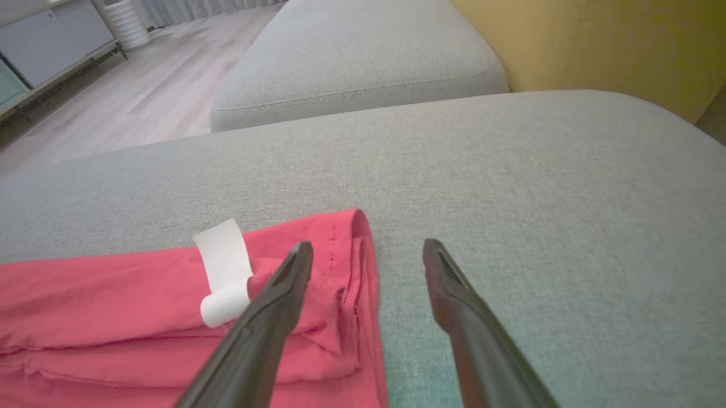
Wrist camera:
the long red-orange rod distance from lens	Not in the image.
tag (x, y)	[224, 272]
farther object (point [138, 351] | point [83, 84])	Point [83, 84].
